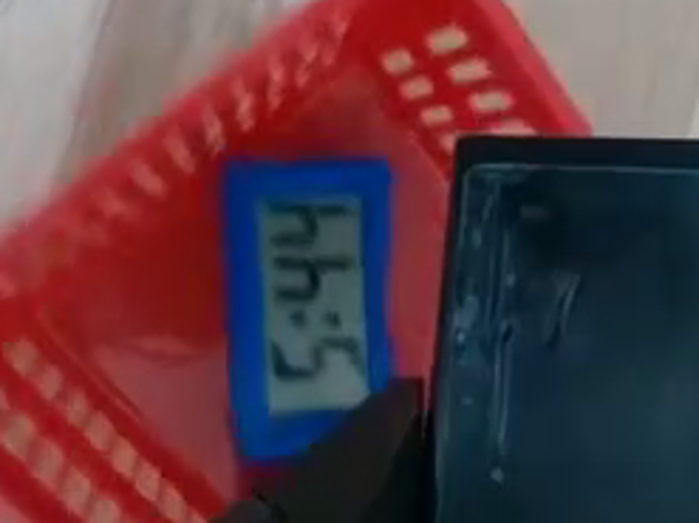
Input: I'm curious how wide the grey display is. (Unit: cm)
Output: Something like 1.9 cm.
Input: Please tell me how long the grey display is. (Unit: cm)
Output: Estimated 4.1 cm.
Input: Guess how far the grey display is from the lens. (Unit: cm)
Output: About 17.9 cm from the camera.
